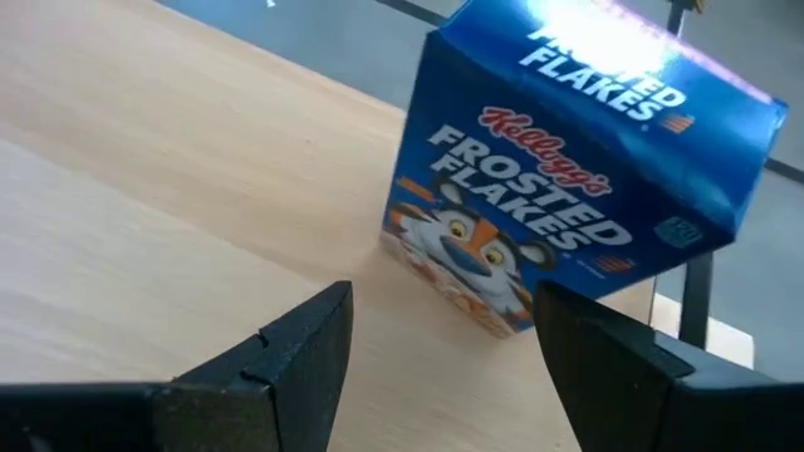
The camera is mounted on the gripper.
(1) quick check: the blue cereal box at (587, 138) left or right of the tool tip
Reply in plain English.
Solution: For the blue cereal box, it's right.
